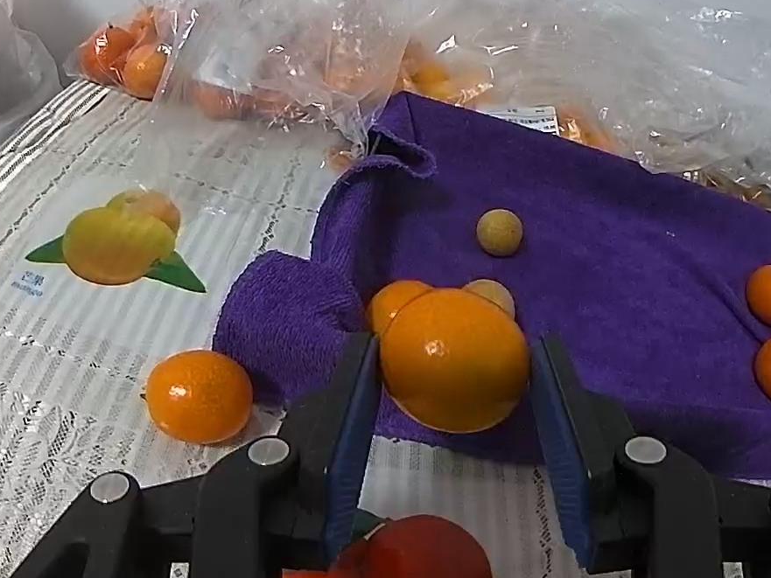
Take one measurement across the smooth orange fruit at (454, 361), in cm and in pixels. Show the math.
True size ≈ 3.3 cm
Endpoints: (436, 288), (473, 433)
Size in pixels = √((473 - 436)² + (433 - 288)²) = 150 px
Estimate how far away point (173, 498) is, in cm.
6.7
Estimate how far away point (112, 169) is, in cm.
24.6
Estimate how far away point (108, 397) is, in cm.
15.5
